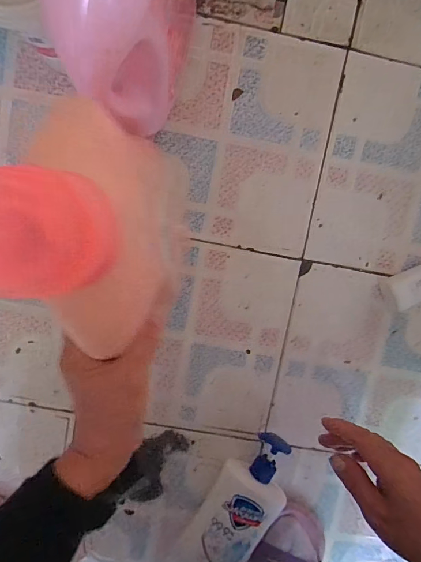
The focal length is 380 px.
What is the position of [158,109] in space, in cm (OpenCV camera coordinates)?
(-5.3, -17.9, 40.8)

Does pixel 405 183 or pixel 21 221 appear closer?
pixel 21 221

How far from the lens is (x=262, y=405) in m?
0.50

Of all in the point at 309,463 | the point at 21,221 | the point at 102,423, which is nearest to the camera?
the point at 21,221

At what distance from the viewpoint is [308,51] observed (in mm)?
450

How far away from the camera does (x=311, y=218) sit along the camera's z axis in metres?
0.47

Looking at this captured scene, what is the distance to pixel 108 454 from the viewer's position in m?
0.28

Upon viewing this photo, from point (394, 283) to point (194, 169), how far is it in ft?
0.91

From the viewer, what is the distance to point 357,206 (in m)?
0.47

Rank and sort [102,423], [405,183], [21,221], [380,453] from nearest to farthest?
[21,221]
[102,423]
[380,453]
[405,183]

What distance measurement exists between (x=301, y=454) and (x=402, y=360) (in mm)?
184

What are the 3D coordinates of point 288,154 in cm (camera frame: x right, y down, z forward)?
(9.4, -15.3, 46.0)

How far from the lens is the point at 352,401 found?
0.50 metres

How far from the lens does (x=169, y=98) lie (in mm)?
420

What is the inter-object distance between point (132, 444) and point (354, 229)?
351 mm

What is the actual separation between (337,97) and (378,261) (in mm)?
204

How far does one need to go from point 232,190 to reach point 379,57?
0.23 meters

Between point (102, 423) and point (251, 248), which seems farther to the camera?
point (251, 248)

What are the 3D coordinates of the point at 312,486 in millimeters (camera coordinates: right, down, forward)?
(139, 279, 509)

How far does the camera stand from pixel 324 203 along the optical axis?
0.46 meters

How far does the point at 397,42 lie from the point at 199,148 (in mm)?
263

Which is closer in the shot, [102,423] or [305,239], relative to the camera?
[102,423]

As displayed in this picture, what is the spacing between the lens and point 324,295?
0.48 m
